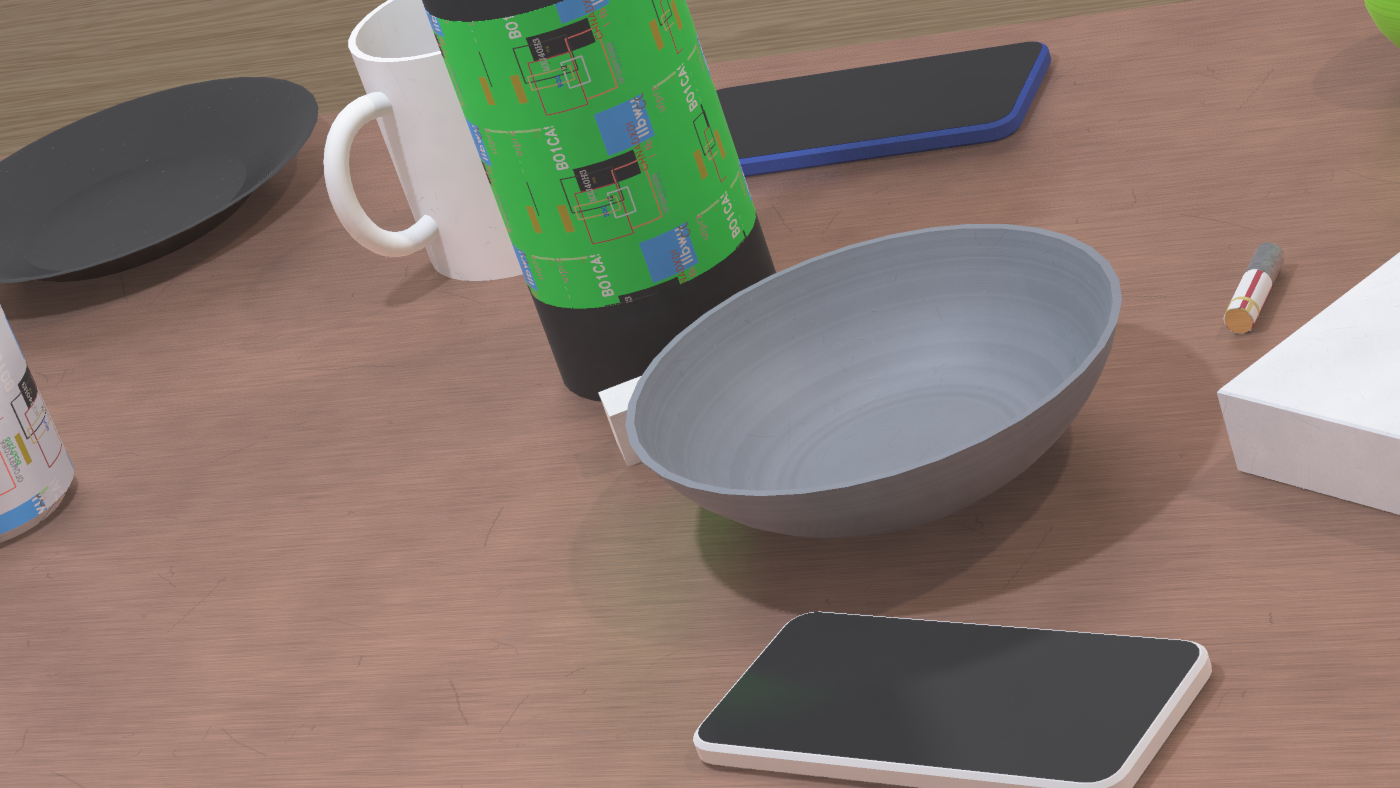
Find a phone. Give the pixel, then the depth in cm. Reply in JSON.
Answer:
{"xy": [954, 704], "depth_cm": 102.0}

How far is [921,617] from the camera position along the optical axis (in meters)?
1.083

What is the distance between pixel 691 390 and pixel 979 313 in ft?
0.336

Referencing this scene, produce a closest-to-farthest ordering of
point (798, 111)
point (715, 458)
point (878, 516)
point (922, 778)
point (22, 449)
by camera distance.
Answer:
1. point (922, 778)
2. point (878, 516)
3. point (715, 458)
4. point (22, 449)
5. point (798, 111)

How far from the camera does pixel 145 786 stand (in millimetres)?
1137

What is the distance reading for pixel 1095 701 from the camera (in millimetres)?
1000

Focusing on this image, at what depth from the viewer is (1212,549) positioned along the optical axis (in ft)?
3.498

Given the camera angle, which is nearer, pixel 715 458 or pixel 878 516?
pixel 878 516

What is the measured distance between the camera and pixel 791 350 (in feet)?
3.982

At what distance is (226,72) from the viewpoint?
14.197 feet

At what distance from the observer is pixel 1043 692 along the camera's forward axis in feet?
3.320

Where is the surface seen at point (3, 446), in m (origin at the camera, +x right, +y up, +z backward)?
(-0.260, -0.020, -1.309)

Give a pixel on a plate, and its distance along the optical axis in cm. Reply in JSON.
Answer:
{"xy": [145, 176], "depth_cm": 160.5}

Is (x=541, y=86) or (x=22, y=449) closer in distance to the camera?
(x=541, y=86)

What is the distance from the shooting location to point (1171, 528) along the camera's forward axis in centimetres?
108.4

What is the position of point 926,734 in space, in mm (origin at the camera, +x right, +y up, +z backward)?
(65, -98, -1011)

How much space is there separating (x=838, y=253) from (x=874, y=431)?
0.070 meters

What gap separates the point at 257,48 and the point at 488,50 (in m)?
3.212

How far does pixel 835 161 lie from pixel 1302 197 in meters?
0.217
